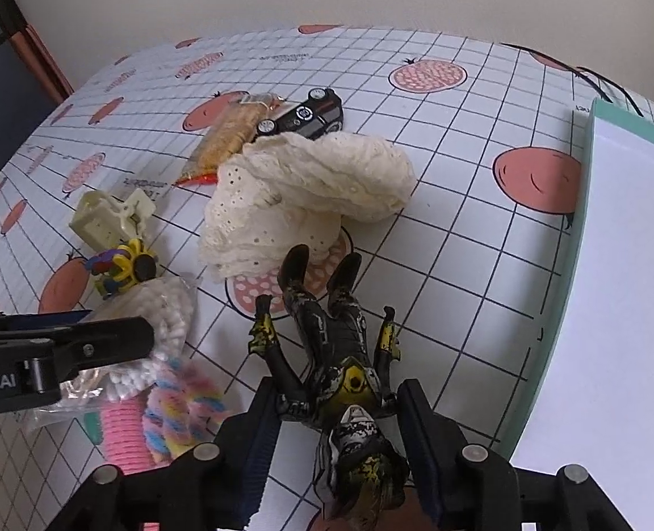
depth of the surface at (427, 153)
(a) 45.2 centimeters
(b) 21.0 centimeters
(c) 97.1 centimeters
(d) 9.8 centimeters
b
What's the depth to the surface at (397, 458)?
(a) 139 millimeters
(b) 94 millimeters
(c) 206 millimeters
b
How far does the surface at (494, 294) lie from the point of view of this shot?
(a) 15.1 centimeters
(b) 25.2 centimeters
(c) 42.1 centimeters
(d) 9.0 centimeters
a
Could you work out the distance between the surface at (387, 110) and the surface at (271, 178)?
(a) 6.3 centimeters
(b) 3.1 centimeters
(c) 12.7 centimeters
c
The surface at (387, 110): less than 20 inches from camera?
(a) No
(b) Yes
b
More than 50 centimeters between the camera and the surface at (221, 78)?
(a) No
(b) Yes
a
